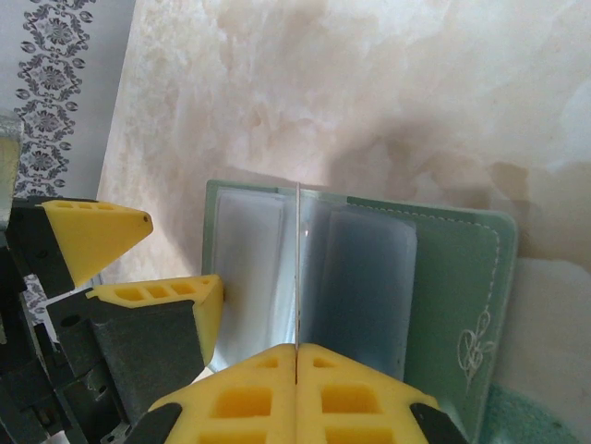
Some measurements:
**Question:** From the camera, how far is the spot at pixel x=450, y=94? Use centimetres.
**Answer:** about 11 cm

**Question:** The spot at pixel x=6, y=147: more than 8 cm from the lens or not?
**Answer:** yes

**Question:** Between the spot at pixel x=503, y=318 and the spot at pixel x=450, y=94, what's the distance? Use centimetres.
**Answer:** about 6 cm

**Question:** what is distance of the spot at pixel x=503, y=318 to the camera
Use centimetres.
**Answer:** about 9 cm

